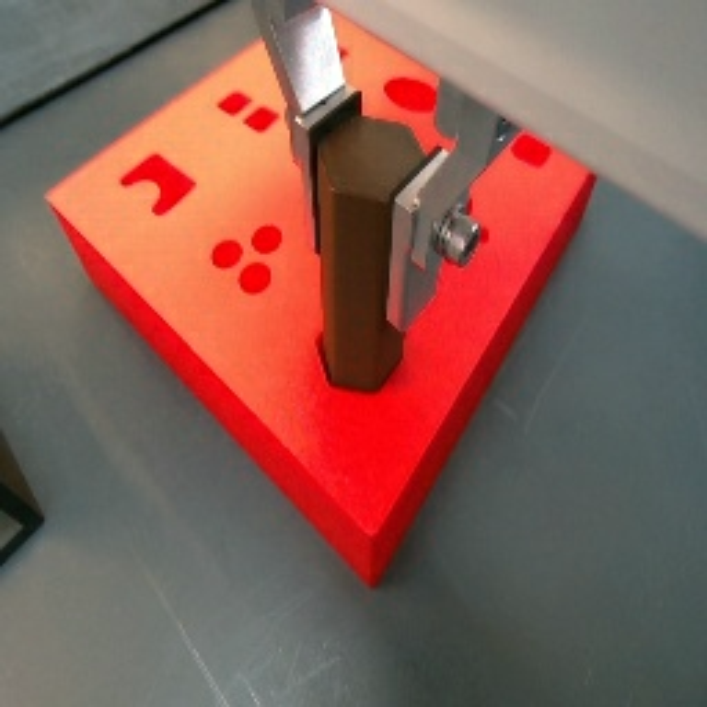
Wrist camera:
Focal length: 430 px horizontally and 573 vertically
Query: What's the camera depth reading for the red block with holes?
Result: 8.5 inches
